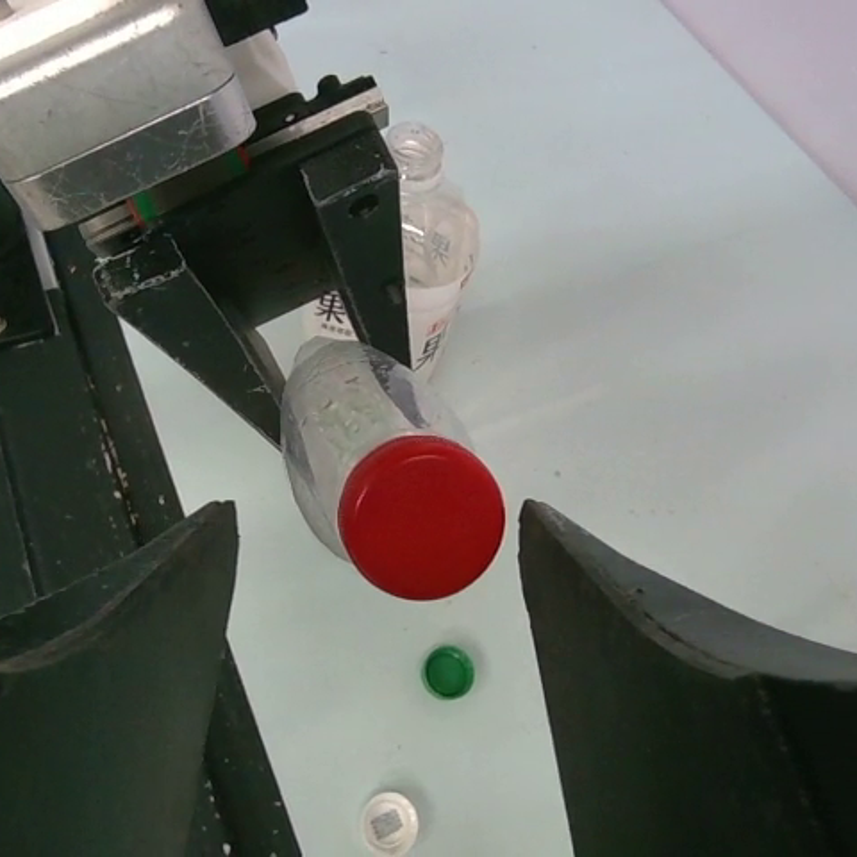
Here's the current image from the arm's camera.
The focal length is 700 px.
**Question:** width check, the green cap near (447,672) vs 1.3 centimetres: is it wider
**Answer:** yes

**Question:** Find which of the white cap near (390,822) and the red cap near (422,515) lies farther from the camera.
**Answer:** white cap

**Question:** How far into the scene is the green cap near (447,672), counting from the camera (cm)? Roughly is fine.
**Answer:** 41

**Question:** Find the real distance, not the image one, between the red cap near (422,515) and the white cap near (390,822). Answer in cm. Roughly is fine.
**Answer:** 31

